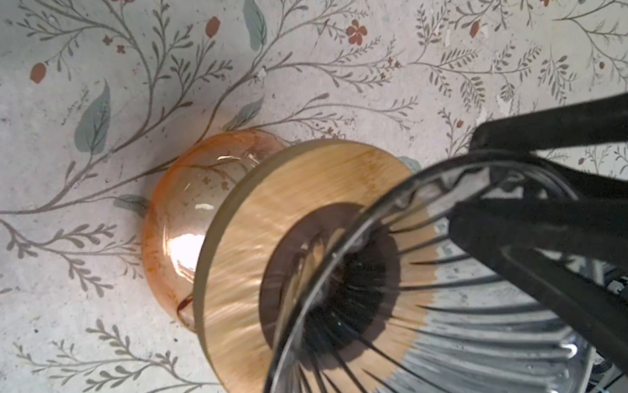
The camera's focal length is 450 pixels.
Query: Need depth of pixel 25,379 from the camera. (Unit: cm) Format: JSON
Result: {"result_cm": 20.4}
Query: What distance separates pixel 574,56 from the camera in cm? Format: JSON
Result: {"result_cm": 39.6}
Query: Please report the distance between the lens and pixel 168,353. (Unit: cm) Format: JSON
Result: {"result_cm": 24.6}
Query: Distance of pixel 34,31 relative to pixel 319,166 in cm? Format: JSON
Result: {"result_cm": 13.3}
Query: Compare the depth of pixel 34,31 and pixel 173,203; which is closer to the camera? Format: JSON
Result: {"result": "pixel 34,31"}
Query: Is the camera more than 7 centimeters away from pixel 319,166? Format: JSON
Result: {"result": true}
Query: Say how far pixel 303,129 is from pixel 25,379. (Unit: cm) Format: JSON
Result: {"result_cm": 18.8}
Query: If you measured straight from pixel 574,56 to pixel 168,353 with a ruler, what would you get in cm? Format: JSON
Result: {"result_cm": 37.8}
